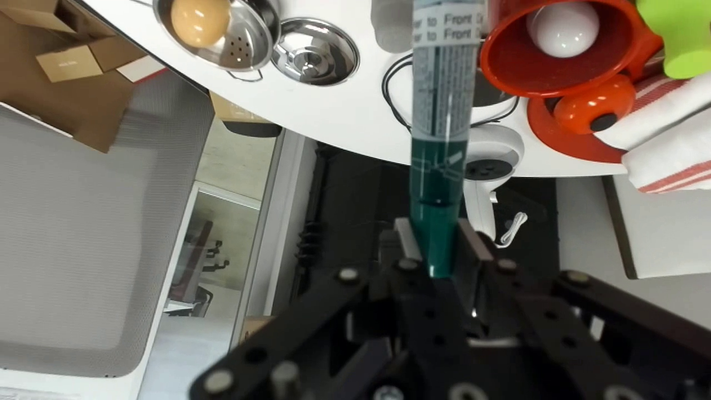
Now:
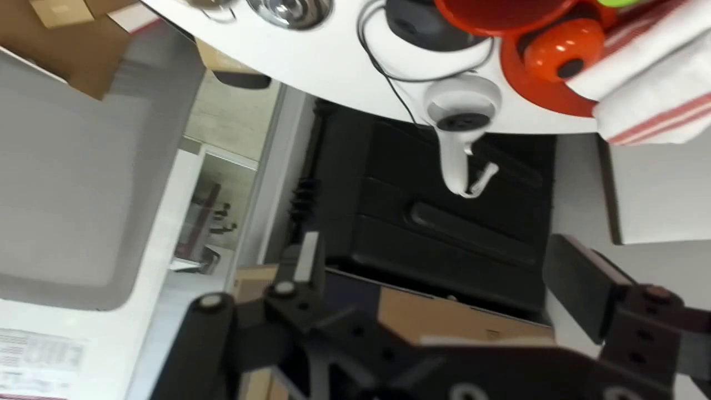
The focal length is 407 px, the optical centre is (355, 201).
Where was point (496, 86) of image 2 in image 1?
[519, 135]
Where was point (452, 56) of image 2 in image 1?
[478, 109]
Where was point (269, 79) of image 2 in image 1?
[280, 128]
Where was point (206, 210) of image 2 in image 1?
[198, 249]
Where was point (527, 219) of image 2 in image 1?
[536, 253]
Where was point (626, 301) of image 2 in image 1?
on the gripper
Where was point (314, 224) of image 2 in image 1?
[323, 269]
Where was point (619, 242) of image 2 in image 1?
[634, 277]
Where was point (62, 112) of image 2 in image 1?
[67, 166]
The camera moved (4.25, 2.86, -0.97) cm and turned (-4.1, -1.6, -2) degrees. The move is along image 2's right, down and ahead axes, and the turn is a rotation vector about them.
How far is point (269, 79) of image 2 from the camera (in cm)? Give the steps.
Same point in image 1: (280, 128)
Lens distortion: small
With the camera's turn undone = (280, 128) rotated by (4.1, 1.6, 2) degrees = (294, 95)
Parallax in x = 294 - 269 = 25 px
Pixels from centre = 294 - 355 = -61 px
Depth = (focal length * move right - pixels from centre * move ahead) / parallax = (407 * 4.25 - (-61) * (-0.97)) / 25 = (1729.75 - 59.17) / 25 = 1670.58 / 25 = 66.8 cm
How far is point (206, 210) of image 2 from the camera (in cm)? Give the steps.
Same point in image 1: (198, 249)
Lens distortion: small
With the camera's turn undone = (198, 249) rotated by (4.1, 1.6, 2) degrees = (211, 214)
Parallax in x = 211 - 206 = 5 px, too small to triangulate
Depth by eye ≈ 347.7 cm
